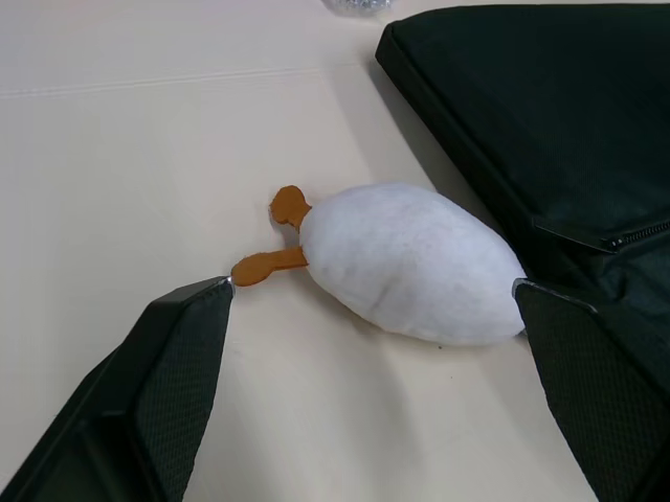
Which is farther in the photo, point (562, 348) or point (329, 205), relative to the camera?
point (329, 205)

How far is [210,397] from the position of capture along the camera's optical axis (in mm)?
84

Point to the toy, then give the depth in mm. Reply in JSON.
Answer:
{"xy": [408, 263], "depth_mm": 149}

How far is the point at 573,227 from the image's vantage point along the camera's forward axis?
168 mm

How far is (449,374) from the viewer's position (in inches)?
6.30

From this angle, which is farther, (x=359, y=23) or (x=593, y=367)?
(x=359, y=23)

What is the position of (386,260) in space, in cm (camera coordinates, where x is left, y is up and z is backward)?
(-1.8, -0.3, -15.1)

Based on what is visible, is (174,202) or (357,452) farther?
(174,202)

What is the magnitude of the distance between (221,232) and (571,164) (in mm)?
166

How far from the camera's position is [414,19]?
0.874 feet

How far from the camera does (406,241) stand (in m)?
0.15

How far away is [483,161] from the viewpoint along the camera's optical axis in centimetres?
20.1

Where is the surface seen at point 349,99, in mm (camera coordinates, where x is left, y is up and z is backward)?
(-8, 100, -270)

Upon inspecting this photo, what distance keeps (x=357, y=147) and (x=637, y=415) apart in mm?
200

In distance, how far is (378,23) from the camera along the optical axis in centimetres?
34.2

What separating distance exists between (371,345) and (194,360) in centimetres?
9.9

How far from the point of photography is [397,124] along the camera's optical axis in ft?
0.84

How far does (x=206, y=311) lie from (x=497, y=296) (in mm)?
107
